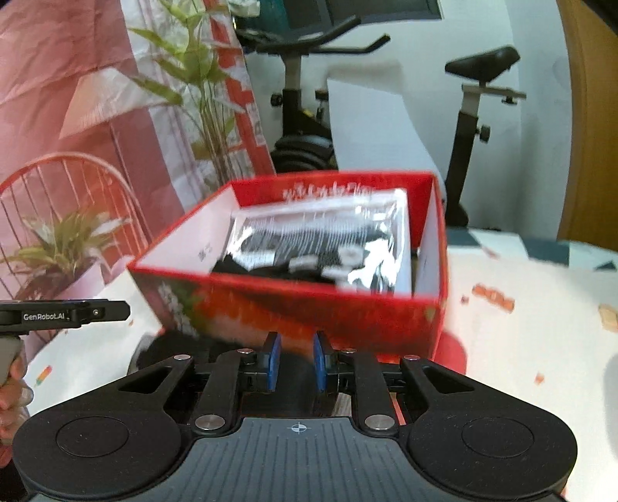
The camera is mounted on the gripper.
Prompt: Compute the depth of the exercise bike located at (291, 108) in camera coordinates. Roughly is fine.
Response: approximately 90 cm

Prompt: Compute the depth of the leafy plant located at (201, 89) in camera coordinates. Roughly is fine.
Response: approximately 64 cm

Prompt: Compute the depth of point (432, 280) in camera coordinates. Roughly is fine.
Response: approximately 20 cm

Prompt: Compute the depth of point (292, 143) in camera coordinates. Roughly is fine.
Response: approximately 96 cm

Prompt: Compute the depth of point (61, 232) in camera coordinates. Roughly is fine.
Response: approximately 42 cm

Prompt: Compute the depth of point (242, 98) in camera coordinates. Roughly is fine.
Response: approximately 77 cm

